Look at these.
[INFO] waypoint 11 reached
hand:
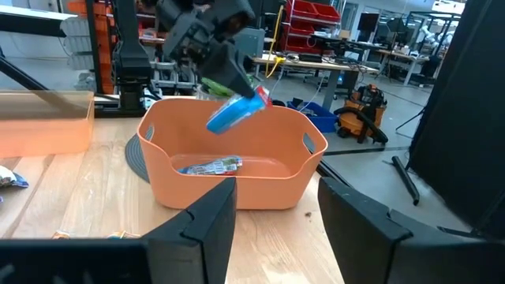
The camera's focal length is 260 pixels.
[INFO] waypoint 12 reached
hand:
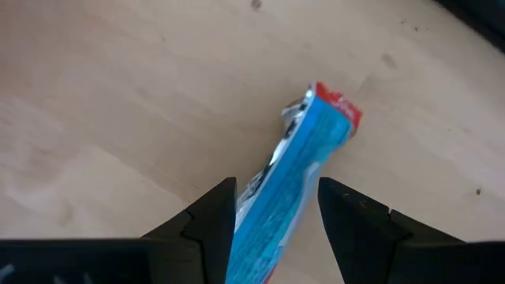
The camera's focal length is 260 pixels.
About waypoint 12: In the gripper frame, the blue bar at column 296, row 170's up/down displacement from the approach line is 1.3 cm up.
